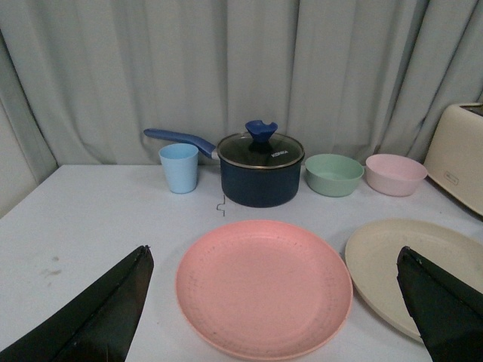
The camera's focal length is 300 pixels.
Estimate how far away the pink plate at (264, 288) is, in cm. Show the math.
Actual size: about 22.1 cm
Edges: (176, 290), (352, 290)
Apparent size = 352 - 176 = 176 px
Depth = focal length * actual size / apparent size = 300 * 22.1 / 176 = 37.7 cm
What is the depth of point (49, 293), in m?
0.403
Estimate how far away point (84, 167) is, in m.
0.731
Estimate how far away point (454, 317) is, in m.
0.076
